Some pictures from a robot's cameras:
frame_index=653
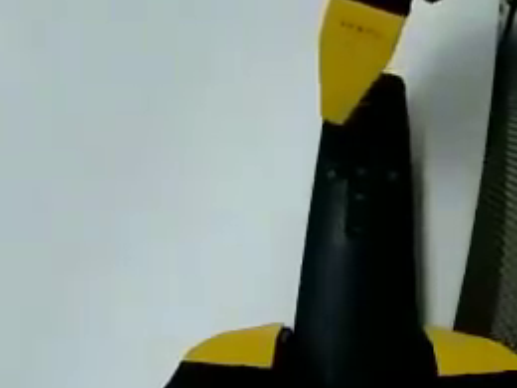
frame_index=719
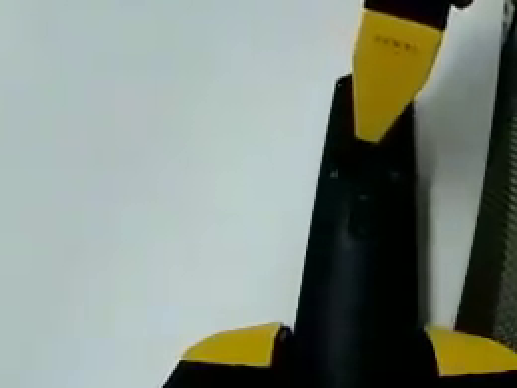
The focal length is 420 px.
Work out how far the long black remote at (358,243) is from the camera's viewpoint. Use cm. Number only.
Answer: 12.8
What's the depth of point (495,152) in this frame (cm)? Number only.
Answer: 17.0
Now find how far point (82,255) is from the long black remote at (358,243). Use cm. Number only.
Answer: 11.6
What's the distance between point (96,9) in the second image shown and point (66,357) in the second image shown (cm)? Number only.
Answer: 29.9
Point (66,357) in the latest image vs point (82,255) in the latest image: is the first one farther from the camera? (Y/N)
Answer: N
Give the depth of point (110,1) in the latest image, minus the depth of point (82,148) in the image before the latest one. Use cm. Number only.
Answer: 12.1
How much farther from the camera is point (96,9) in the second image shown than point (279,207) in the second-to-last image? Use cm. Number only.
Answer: 16.5
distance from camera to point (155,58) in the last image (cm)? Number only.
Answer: 25.6
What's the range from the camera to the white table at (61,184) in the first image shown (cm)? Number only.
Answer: 20.1
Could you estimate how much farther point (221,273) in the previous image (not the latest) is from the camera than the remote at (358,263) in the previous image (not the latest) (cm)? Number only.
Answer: 2.9
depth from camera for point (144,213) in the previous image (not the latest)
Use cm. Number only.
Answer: 17.9
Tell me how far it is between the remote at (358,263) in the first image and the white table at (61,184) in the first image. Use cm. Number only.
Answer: 15.4
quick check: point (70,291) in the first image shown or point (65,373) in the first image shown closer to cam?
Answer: point (65,373) in the first image shown
